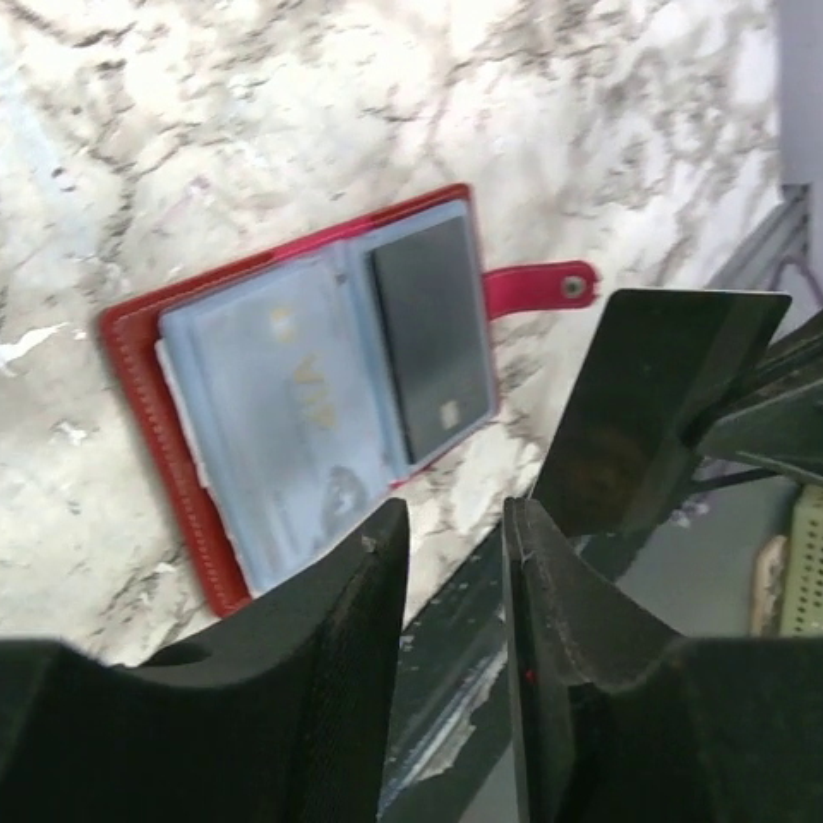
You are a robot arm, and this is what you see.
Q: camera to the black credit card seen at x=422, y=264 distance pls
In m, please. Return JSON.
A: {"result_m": 0.274}
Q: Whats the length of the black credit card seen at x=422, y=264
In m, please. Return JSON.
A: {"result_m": 0.084}
